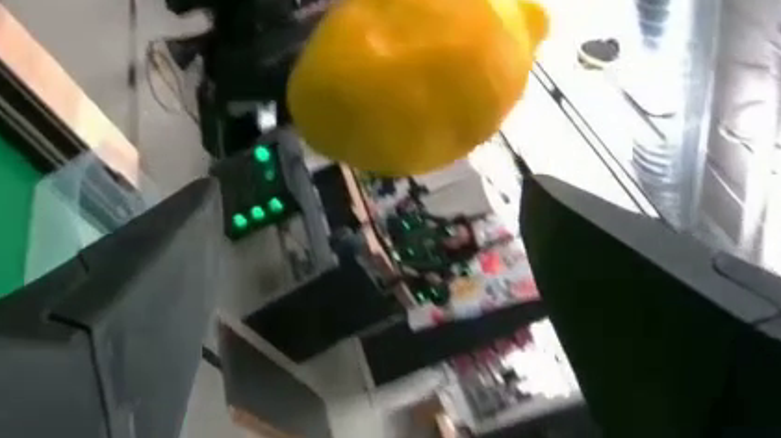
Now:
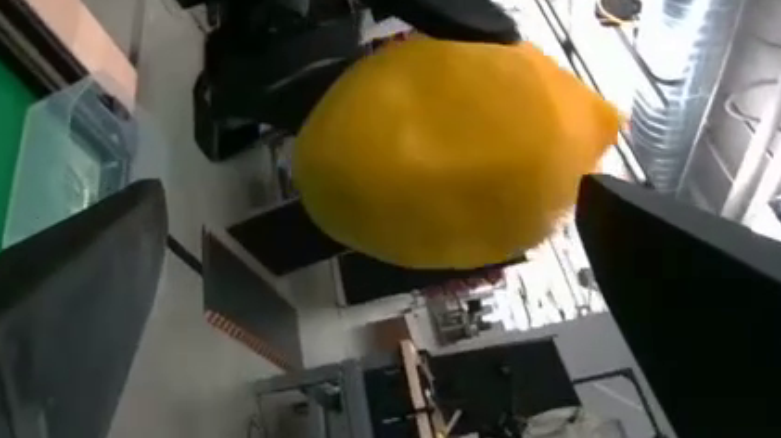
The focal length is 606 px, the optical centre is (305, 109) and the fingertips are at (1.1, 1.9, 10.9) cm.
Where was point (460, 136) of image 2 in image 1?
[412, 31]
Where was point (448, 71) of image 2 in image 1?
out of view
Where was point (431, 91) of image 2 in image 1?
[384, 4]
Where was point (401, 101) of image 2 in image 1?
[363, 16]
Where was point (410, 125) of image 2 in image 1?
[373, 31]
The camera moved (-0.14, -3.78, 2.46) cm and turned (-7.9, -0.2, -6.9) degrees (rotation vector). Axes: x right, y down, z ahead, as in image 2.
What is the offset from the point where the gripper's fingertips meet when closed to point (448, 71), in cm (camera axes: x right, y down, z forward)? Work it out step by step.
Same point in image 1: out of view, so can't triangulate
Depth by eye ~ 12.8 cm
Right of the camera = (x - centre x) * depth / focal length = (448 - 305) * 12.8 / 606 = 3.0 cm
Down from the camera = (y - centre y) * depth / focal length = (71 - 109) * 12.8 / 606 = -0.8 cm
From the fingertips = (right, down, depth) - fingertips = (3.0, -0.8, 12.8) - (1.1, 1.9, 10.9) = (1.9, -2.7, 1.9) cm
Would closing now pinch that exact spot? no
